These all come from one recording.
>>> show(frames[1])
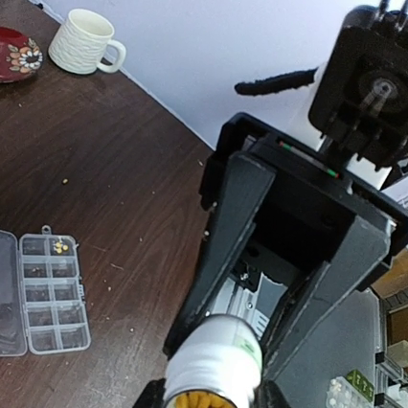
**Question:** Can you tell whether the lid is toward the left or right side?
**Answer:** Left

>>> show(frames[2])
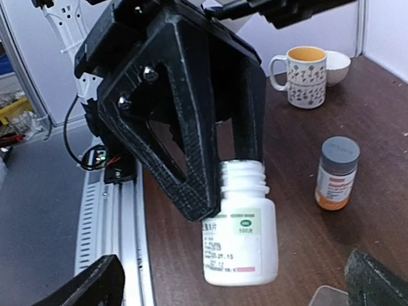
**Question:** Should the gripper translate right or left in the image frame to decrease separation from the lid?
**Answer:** Right

